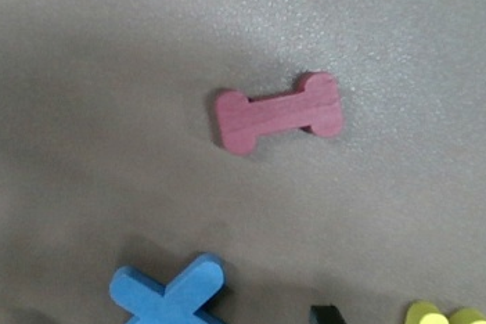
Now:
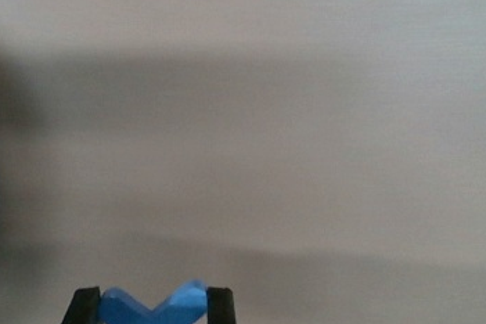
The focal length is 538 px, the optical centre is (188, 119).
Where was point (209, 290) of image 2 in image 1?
on the gripper
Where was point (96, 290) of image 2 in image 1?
on the gripper
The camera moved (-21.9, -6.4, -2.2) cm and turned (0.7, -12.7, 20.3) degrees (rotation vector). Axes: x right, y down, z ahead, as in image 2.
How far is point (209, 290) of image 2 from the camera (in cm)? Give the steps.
Match in image 1: it moves with the camera, so can't triangulate
Estimated depth ≈ 15.6 cm
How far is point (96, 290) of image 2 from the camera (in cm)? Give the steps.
Match in image 1: it moves with the camera, so can't triangulate
Estimated depth ≈ 15.7 cm
